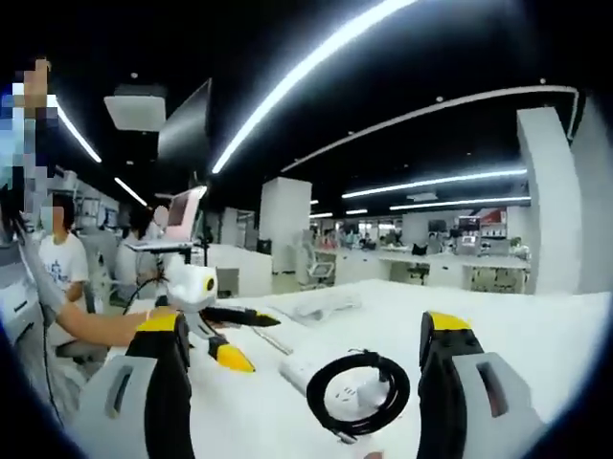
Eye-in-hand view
Report the depth value at the spot at (293, 197).
1: 873 cm
2: 284 cm
3: 498 cm

3

Compute the norm of the vector from the spot at (258, 103) to the spot at (301, 72).
1: 41 cm
2: 87 cm

2

how far away is the spot at (354, 93) from the spot at (231, 82)
1: 160 cm
2: 274 cm
3: 470 cm

1

Find the distance between the spot at (329, 255) and the camera.
1: 518 cm
2: 754 cm
3: 356 cm

3

Which one is closer up, the spot at (354, 93) or the spot at (301, 72)?
1: the spot at (354, 93)
2: the spot at (301, 72)

2

